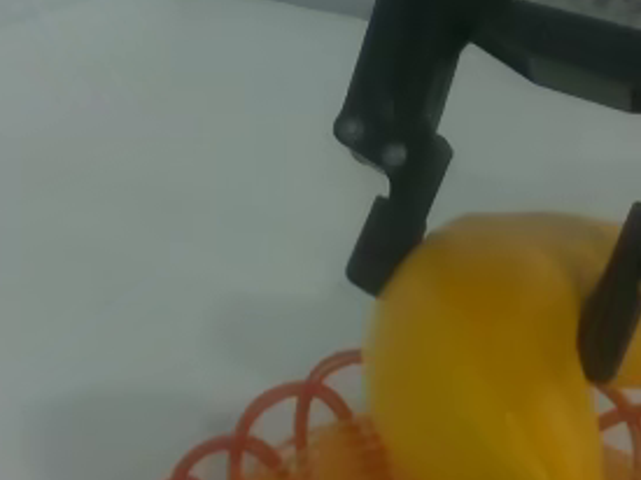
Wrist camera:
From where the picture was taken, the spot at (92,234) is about 57.2 cm away.
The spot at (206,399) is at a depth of 45.7 cm.
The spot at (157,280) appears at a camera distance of 53.7 cm.
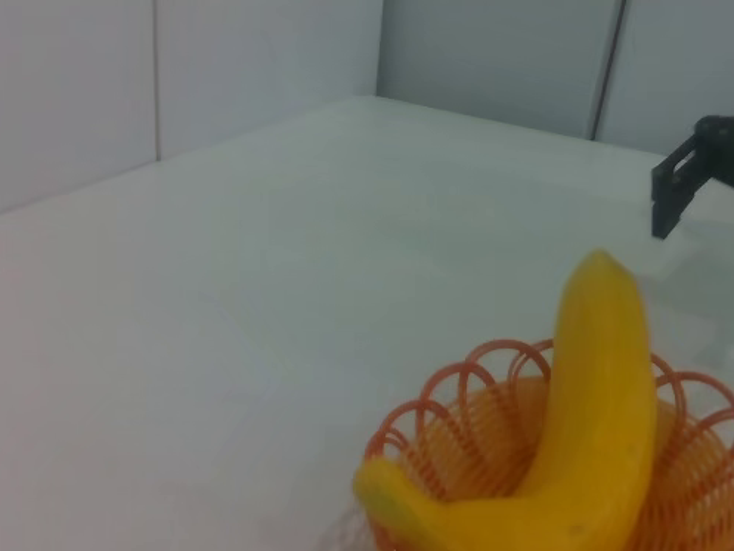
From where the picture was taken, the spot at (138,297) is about 49.9 cm away.
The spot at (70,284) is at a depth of 50.8 cm.
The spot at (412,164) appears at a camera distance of 79.2 cm.
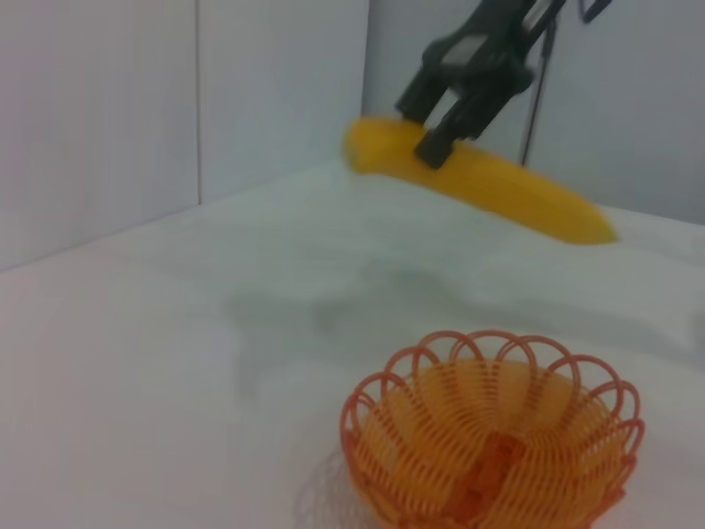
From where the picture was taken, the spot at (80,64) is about 55.9 cm away.
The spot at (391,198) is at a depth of 84.1 cm.
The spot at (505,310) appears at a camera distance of 54.8 cm.
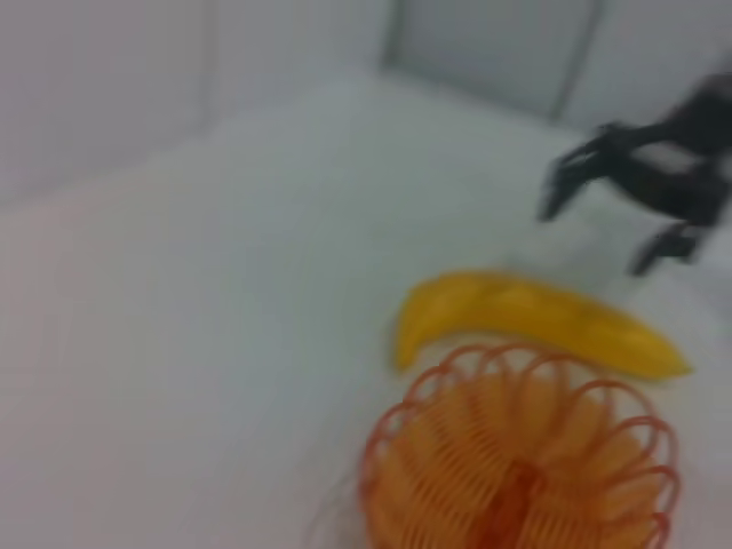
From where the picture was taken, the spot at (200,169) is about 63.1 cm away.
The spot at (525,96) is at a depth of 95.4 cm.
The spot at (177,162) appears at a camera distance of 63.5 cm.
